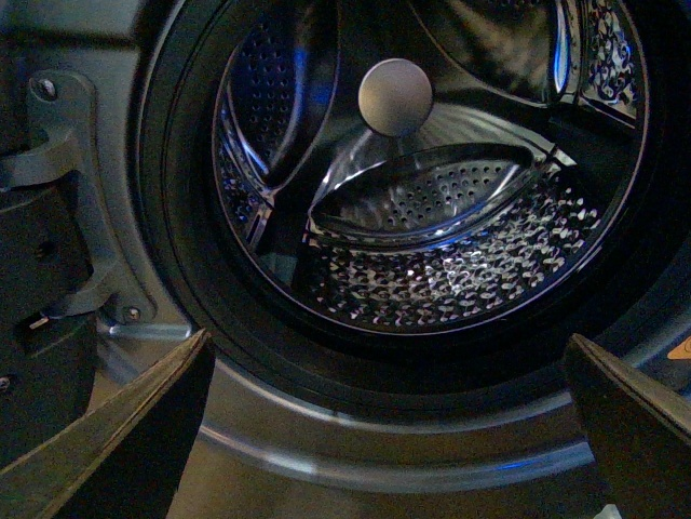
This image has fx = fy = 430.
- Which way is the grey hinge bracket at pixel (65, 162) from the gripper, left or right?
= left
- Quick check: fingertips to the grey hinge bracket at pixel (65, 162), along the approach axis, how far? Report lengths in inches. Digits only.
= 5.5
